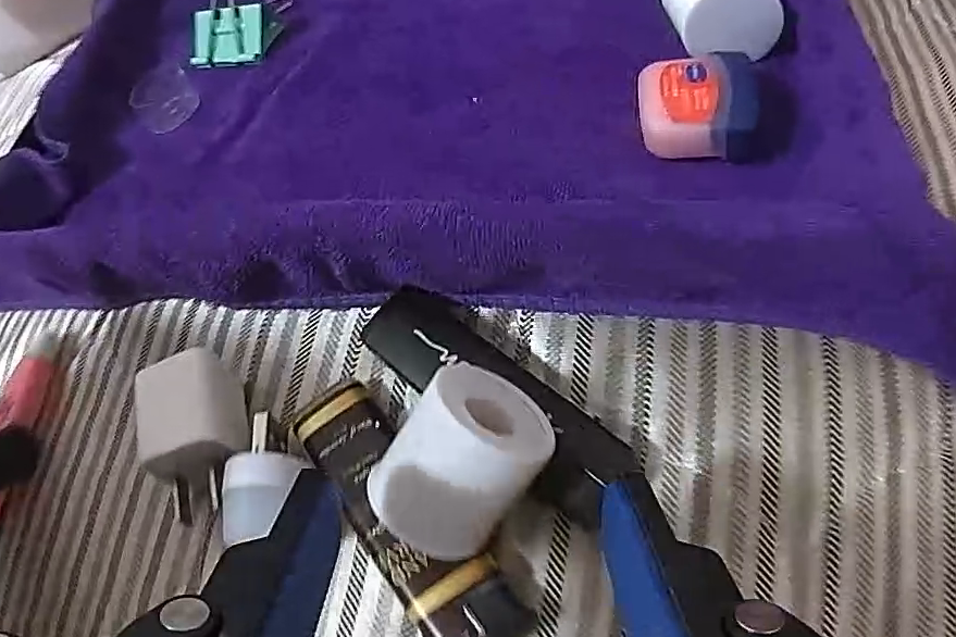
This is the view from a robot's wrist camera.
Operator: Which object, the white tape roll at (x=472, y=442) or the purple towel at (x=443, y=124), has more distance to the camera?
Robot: the purple towel
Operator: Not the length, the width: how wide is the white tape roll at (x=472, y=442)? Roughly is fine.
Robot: 3 centimeters
